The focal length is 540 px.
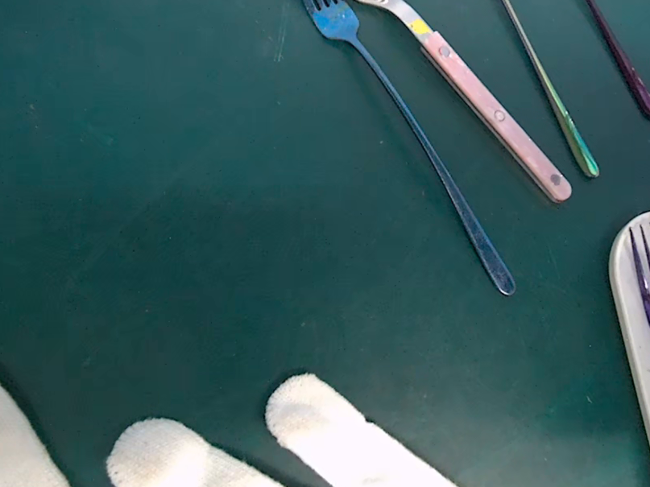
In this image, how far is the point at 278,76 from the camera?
282mm

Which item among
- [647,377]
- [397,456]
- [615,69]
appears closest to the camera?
[397,456]

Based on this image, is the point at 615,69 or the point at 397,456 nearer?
the point at 397,456

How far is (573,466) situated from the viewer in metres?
0.256

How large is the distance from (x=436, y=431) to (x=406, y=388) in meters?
0.023

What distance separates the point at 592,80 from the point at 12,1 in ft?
1.023

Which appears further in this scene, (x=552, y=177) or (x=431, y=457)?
(x=552, y=177)

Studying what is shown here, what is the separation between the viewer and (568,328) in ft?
0.884

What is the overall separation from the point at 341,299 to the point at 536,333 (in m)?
0.100

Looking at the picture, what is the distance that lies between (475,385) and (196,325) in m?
0.130

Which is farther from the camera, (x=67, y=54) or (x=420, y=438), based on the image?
(x=67, y=54)

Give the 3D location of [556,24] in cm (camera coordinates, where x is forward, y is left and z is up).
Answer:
(31.1, -14.7, 12.9)

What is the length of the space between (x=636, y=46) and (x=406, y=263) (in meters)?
0.213

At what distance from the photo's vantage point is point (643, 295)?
27.2cm

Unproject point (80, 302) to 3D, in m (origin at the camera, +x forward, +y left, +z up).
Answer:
(0.250, 0.098, -0.021)

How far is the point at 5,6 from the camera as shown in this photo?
27.4 centimetres

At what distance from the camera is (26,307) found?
24.8 centimetres

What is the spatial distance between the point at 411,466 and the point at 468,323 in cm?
6.6

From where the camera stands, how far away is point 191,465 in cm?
23.5

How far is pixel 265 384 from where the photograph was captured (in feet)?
0.822

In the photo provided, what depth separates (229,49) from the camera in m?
0.282

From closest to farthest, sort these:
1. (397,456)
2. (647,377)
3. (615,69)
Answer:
(397,456), (647,377), (615,69)

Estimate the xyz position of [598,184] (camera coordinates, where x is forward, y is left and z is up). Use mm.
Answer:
(290, -159, 31)
